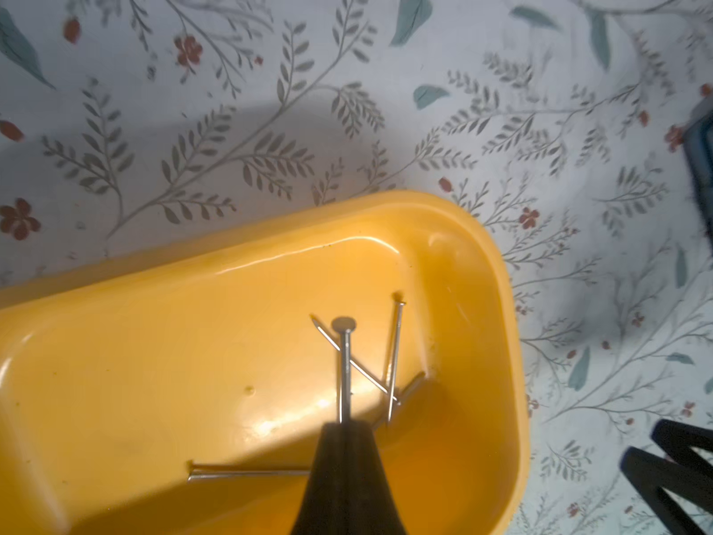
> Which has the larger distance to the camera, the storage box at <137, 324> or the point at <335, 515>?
The storage box at <137, 324> is more distant.
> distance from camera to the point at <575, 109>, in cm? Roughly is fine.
Somewhere near 20 cm.
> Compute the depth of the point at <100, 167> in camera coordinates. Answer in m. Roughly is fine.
Around 0.13 m.
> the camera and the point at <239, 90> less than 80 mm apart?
no
